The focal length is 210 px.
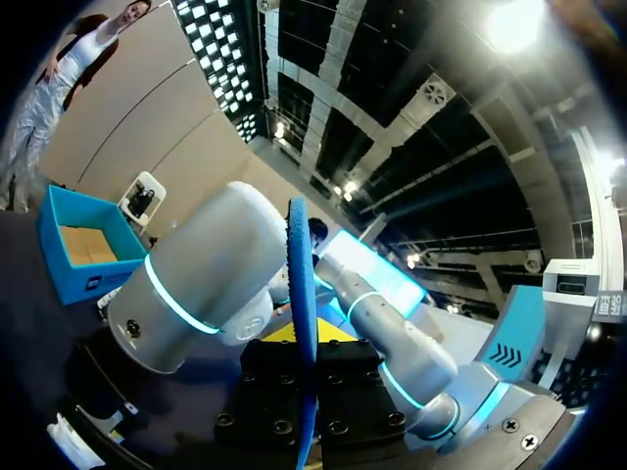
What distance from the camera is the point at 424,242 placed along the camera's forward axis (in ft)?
23.106

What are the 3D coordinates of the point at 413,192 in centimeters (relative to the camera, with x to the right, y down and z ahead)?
(320.0, -148.3, 584.0)

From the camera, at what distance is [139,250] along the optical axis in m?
0.545

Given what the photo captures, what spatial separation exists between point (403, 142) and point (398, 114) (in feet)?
2.690

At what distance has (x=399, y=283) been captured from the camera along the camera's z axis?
64.48 inches

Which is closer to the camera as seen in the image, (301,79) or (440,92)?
(440,92)

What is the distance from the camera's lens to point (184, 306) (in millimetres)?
125

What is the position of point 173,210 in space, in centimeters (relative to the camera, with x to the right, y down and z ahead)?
(-171.0, -36.7, 214.4)

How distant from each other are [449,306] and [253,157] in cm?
938.7

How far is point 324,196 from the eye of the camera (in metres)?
9.683

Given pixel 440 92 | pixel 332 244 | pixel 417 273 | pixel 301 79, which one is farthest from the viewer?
pixel 417 273

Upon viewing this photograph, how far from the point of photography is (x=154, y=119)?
135.7cm

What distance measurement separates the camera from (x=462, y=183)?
163.61 inches

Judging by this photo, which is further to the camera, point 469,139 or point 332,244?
point 469,139

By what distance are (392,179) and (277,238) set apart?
6.848m

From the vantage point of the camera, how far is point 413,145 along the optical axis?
4.553 m

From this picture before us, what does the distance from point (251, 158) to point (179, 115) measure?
112.5cm

